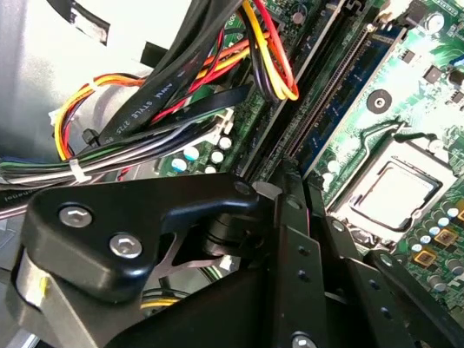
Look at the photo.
Find the true width of the processor socket. Give it in centimeters. Tell me briefly.
Best guess: 5.4 cm.

Depth to the processor socket, please. Give it in centimeters. Tell me briefly.
Maybe 18.2 cm.

